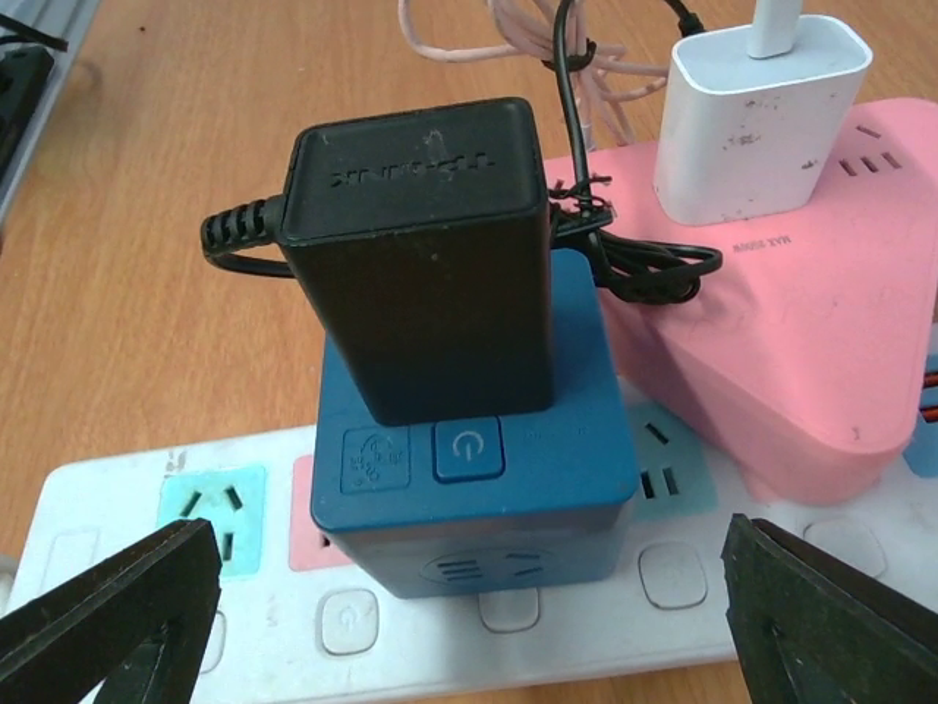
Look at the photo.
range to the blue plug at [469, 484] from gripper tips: 0.012 m
